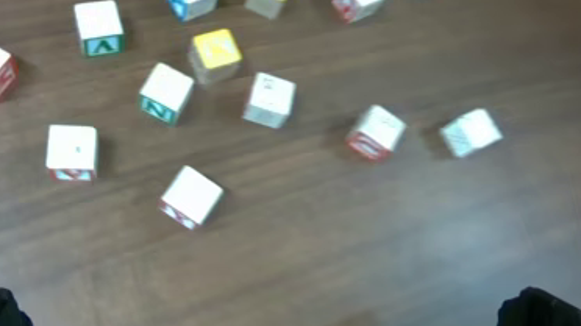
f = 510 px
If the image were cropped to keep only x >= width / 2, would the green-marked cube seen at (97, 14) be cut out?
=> yes
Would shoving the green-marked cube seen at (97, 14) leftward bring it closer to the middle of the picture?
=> no
